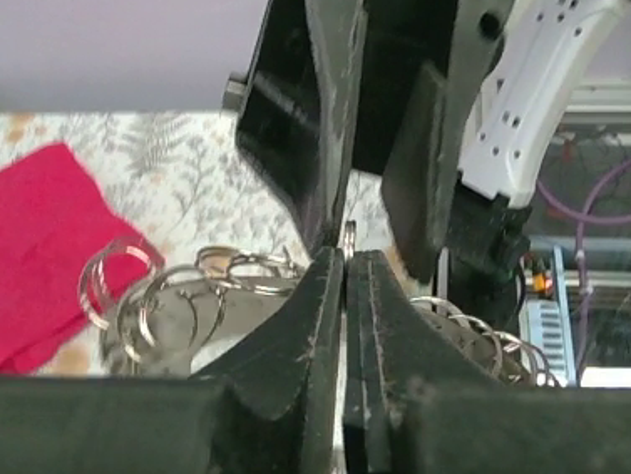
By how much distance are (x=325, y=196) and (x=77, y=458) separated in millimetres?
126

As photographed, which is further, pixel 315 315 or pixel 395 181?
pixel 395 181

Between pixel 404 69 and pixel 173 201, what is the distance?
2.081 ft

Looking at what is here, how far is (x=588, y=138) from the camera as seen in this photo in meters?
0.808

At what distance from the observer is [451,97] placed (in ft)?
0.571

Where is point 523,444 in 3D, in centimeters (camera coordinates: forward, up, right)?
(3.2, -1.0, 1.0)

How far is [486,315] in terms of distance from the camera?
2.085 feet

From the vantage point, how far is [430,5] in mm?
200

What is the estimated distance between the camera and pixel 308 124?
0.195 meters

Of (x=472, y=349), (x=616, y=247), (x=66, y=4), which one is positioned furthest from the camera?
(x=66, y=4)

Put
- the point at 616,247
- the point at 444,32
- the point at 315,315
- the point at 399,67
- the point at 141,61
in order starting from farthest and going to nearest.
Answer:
the point at 141,61 → the point at 616,247 → the point at 399,67 → the point at 444,32 → the point at 315,315

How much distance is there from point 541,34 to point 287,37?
0.372 m

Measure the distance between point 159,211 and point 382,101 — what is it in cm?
62.6

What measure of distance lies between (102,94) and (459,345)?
0.655 meters

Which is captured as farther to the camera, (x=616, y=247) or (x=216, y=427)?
(x=616, y=247)

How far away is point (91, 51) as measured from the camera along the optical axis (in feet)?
3.000

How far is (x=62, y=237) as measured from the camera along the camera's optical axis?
780 millimetres

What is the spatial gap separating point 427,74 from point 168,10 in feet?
2.402

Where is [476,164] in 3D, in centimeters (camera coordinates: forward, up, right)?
(55.6, 6.3, 14.0)

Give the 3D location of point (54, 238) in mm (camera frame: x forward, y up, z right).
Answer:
(780, 0, -303)

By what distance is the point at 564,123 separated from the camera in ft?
2.662

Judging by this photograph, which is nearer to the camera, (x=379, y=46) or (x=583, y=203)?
(x=379, y=46)

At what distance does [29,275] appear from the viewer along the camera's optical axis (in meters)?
0.750
